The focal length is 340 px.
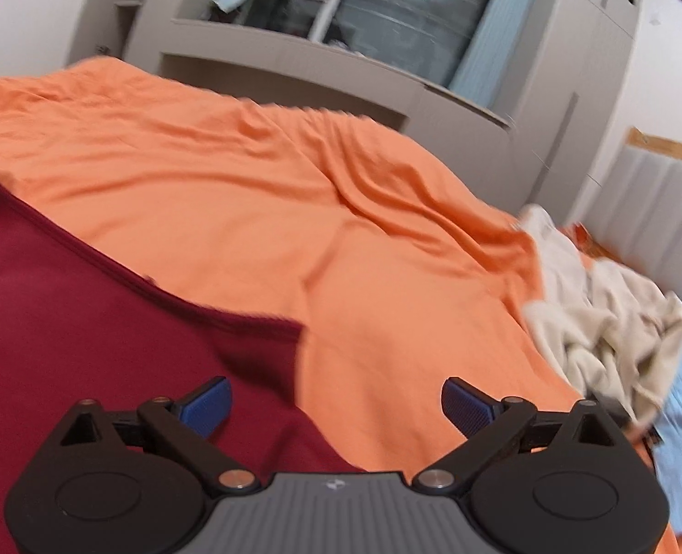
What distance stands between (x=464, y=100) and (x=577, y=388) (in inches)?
60.26

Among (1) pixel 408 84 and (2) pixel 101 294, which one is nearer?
(2) pixel 101 294

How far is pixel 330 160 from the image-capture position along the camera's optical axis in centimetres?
66.3

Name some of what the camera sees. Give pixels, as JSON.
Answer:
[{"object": "rumpled cream garment", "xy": [608, 310]}]

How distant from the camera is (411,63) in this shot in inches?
83.23

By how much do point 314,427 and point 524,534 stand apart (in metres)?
0.141

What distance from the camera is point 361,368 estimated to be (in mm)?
232

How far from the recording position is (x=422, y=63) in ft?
6.905

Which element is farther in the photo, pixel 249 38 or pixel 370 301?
pixel 249 38

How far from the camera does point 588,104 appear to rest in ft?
4.232

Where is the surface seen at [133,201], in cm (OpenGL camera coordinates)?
(-24.9, 9.5, -34.7)

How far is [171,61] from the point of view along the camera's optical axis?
1.470 meters

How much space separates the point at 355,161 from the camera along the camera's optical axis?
0.657m

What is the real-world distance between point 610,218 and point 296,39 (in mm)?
1565

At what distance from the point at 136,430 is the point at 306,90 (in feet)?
5.912

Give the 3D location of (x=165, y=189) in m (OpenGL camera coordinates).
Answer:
(-0.233, 0.120, -0.401)

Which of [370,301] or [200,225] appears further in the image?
[200,225]

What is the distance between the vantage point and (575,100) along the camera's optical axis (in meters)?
1.301
